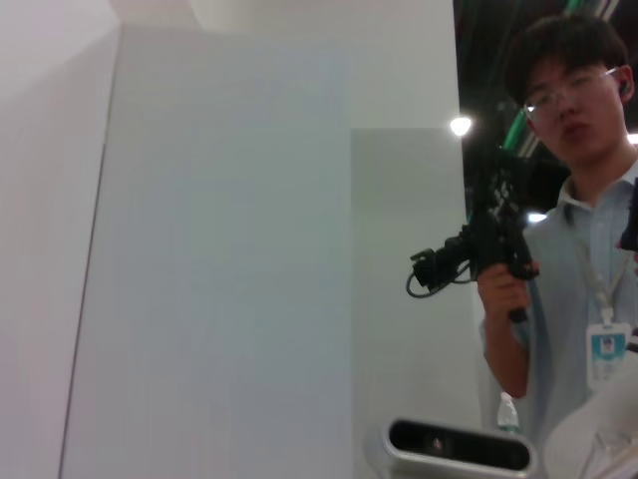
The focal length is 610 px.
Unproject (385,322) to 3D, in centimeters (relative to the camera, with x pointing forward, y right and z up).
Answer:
(160.2, 19.2, -21.3)

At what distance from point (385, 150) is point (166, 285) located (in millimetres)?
1092

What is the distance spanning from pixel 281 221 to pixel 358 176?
90.5 centimetres

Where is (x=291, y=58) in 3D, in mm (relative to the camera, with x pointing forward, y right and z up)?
(981, -34, 296)

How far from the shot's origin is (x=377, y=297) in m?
1.630

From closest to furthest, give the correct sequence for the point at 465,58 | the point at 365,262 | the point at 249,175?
the point at 249,175 < the point at 365,262 < the point at 465,58

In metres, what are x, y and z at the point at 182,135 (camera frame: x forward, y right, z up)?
(0.925, -0.197, 0.163)

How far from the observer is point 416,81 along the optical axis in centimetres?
195.6

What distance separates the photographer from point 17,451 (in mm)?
690

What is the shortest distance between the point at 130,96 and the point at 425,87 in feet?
4.023

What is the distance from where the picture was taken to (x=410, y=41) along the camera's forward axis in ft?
6.598

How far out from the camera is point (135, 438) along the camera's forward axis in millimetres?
794

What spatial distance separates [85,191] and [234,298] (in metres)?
0.257

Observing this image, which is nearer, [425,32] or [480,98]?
[425,32]

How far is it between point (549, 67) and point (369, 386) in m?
0.865

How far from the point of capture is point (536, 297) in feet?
3.772

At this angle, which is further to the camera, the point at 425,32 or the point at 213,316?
the point at 425,32

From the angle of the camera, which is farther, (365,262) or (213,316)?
(365,262)

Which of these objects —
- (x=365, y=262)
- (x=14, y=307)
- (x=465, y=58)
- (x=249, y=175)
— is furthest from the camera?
(x=465, y=58)

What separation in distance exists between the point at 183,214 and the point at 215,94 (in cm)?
20.4

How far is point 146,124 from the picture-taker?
3.039ft

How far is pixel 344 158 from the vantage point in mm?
931

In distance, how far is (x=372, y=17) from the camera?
6.716 ft
